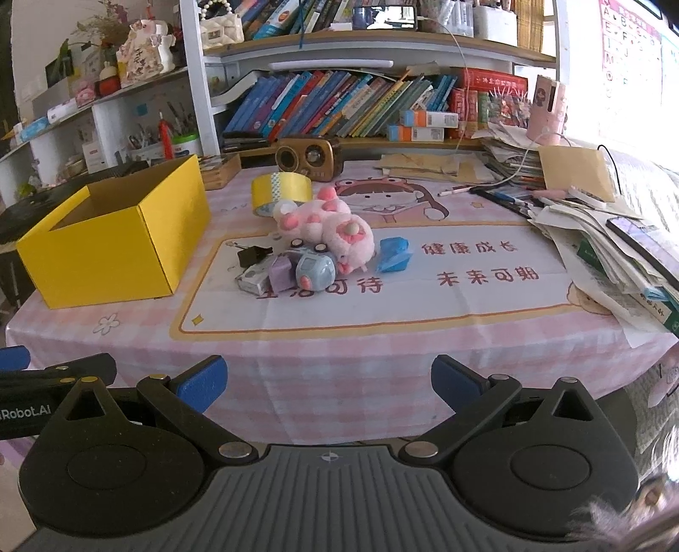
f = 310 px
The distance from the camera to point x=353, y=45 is 646 mm.
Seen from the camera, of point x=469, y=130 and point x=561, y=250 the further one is point x=469, y=130.
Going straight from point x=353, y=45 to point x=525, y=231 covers 626 mm.
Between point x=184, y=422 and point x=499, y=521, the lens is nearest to point x=499, y=521.
